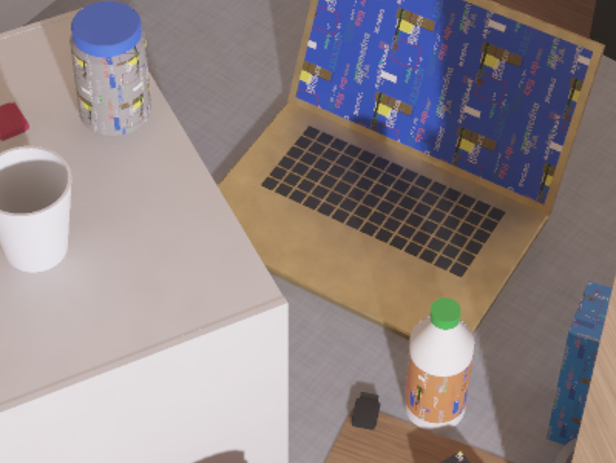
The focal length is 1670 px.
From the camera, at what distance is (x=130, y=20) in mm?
1557

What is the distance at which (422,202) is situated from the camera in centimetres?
193.8

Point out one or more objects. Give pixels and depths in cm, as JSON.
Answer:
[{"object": "jar", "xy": [110, 68], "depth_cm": 155.2}, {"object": "plug", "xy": [366, 411], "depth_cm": 175.4}]

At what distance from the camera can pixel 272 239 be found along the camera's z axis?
1.90 m

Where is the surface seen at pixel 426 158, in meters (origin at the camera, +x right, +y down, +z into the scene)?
(0.140, -0.087, 1.977)

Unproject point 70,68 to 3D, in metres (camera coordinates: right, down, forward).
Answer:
(-0.241, -0.165, 1.688)

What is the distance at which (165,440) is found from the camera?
1.57 meters

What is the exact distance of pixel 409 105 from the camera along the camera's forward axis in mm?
1962

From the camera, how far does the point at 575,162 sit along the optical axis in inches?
78.58

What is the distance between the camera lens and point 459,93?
1.93 m

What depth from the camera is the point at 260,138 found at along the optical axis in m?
2.00

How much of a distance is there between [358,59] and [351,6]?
64 mm
